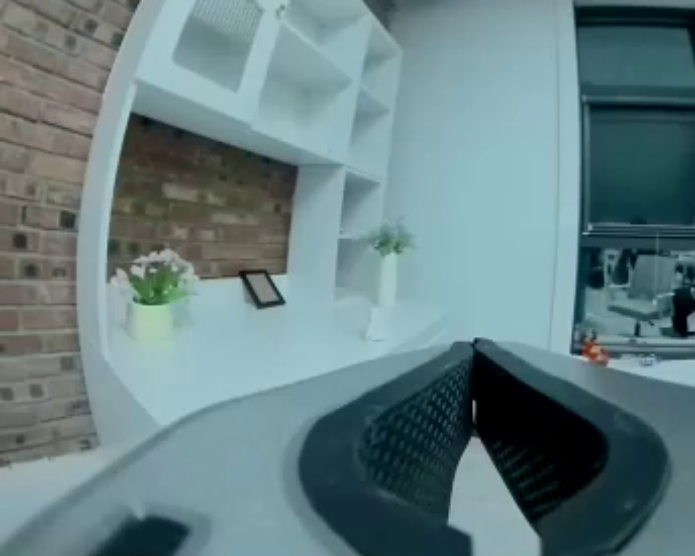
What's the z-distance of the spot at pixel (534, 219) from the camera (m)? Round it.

1.2

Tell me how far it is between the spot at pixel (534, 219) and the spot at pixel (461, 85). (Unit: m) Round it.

0.8

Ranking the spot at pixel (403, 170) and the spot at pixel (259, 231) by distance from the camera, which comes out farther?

spot at pixel (403, 170)

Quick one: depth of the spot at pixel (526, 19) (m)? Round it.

1.0

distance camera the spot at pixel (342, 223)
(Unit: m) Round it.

1.4

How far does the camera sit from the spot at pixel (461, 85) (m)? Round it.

1.3

